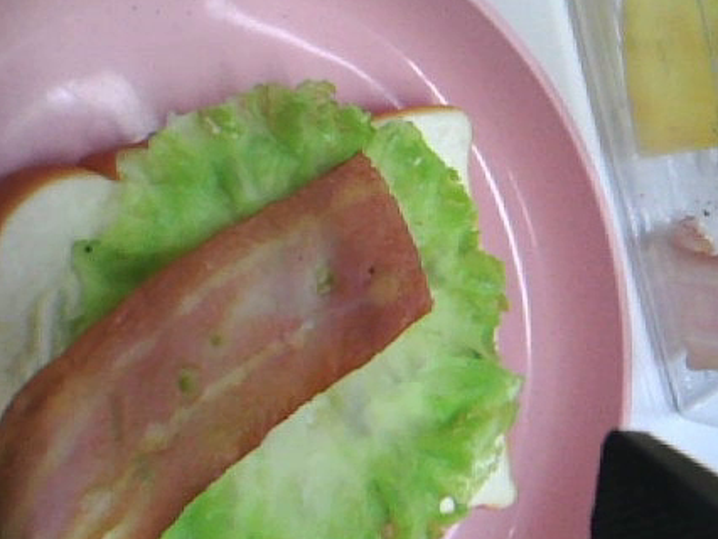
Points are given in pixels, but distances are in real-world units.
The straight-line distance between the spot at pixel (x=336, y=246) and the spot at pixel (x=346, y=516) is 63 millimetres.
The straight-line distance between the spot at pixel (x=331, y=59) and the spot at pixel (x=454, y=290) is 68 millimetres.
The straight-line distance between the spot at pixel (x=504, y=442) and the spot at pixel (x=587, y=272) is 55 millimetres.
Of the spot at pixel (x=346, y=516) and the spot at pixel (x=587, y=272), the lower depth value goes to the spot at pixel (x=346, y=516).
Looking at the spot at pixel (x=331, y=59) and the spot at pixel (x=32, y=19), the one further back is the spot at pixel (x=331, y=59).
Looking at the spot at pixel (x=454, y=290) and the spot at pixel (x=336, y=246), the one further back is the spot at pixel (x=454, y=290).
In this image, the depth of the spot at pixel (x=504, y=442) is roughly 225 millimetres.
